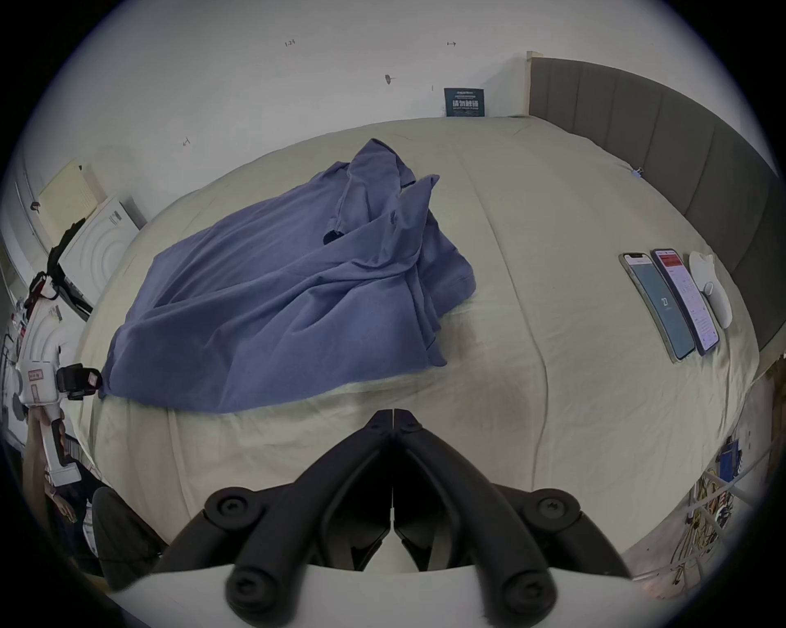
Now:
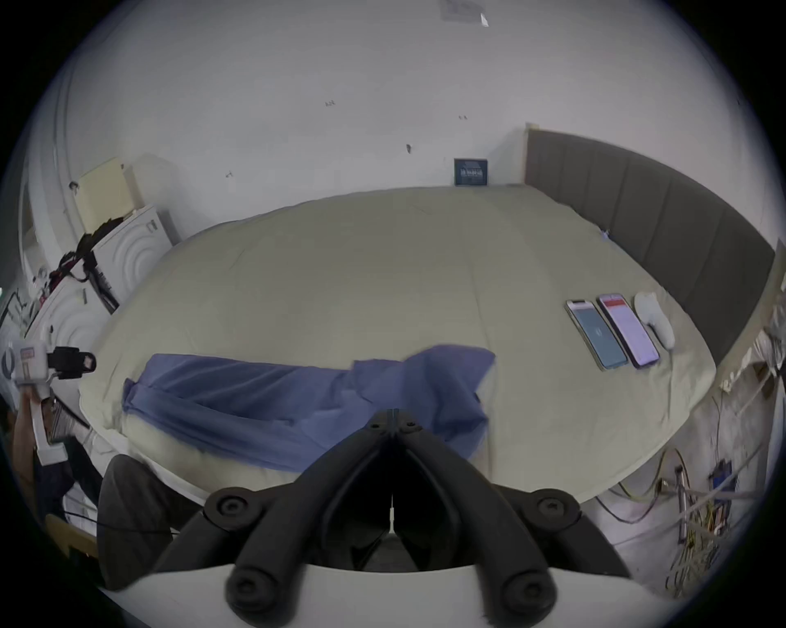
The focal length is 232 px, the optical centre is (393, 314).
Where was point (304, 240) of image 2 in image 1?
[257, 191]
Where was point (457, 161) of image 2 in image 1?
[448, 90]
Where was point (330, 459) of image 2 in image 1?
on the gripper
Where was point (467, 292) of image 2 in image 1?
[481, 234]
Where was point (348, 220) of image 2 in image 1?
[313, 160]
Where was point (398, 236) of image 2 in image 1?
hidden
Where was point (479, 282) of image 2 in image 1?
[498, 219]
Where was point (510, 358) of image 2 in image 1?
[565, 351]
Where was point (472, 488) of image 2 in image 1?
on the gripper
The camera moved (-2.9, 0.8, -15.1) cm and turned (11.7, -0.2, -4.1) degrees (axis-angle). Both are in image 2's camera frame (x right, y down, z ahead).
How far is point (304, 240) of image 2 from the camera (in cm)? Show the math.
Match in image 1: (257, 191)
Lens distortion: too large to triangulate
Depth by eye ~ 62.3 cm
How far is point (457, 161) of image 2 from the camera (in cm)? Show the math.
Match in image 1: (448, 90)
Lens distortion: too large to triangulate
Depth by eye ~ 97.0 cm
